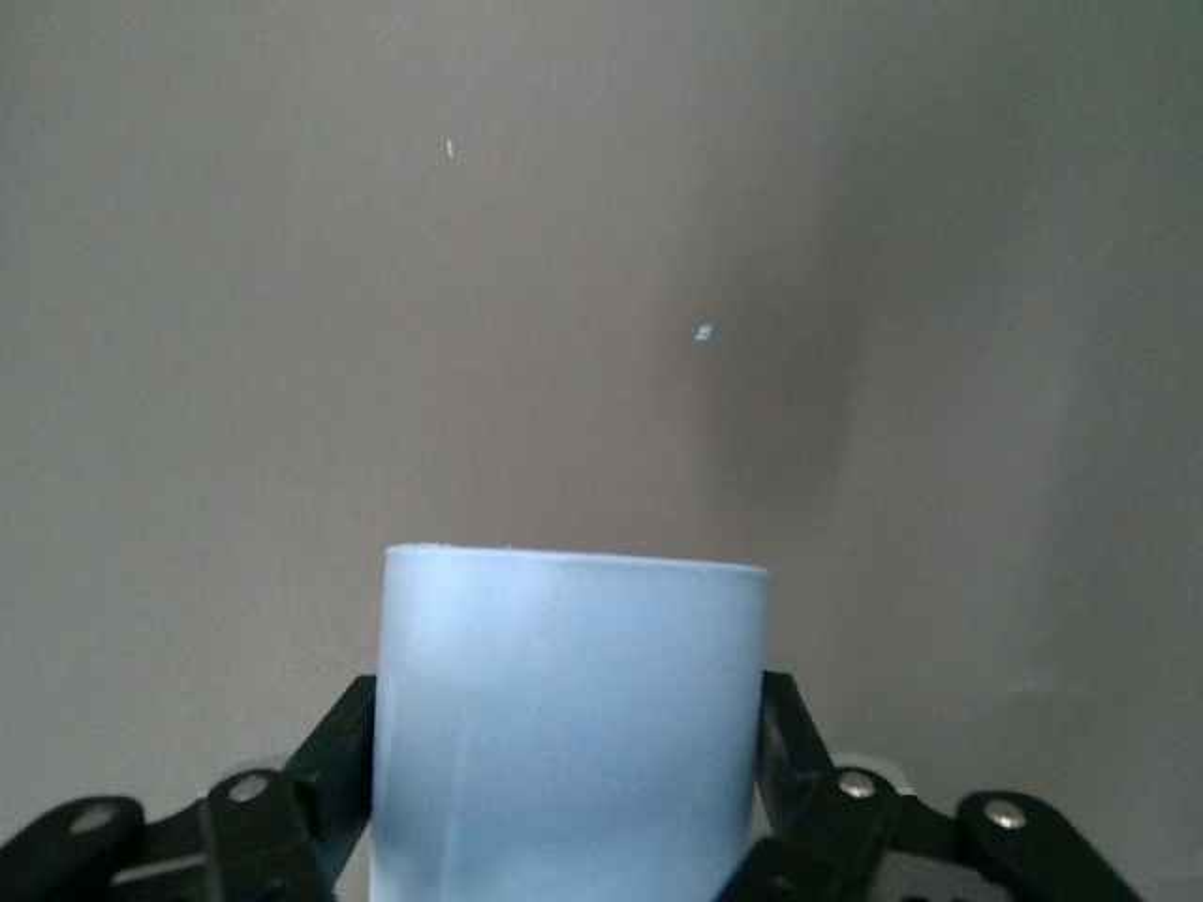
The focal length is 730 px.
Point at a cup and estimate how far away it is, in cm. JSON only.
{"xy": [570, 696], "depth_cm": 11.2}
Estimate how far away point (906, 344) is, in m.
0.382
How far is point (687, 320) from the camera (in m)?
0.376
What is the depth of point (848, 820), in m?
0.101
